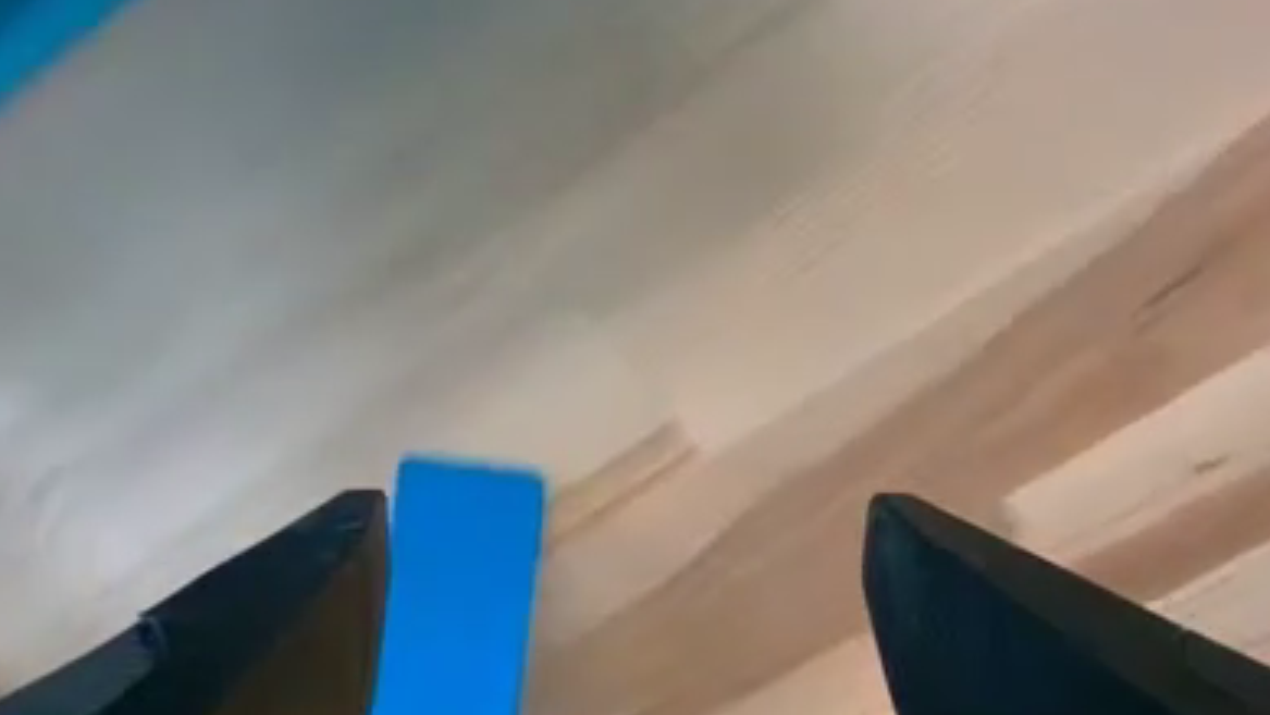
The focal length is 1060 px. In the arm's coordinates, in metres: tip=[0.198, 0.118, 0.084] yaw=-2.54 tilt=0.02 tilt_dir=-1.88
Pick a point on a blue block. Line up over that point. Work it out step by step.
Blue block: pixel (465, 514)
Going straight down, the gripper lands at: (594, 298)
Offset right in the image: about -0.026 m
Offset up in the image: about -0.045 m
Image right, in the arm's axes = (cos(yaw), sin(yaw)) = (cos(-2.54), sin(-2.54)) = (-0.824, -0.566)
Image up, in the arm's axes = (-sin(yaw), cos(yaw)) = (0.566, -0.824)
Move = offset right * image right + offset up * image up = -0.026 * (-0.824, -0.566) + (-0.045) * (0.566, -0.824) = (-0.004, 0.052) m
Target = tip + move = (0.198, 0.118) + (-0.004, 0.052) = (0.194, 0.170) m
Distance to move = sqrt((-0.004)^2 + 0.052^2) = 0.052 m
Lined up already (within 0.02 m)? 0.052 >= 0.02, so no
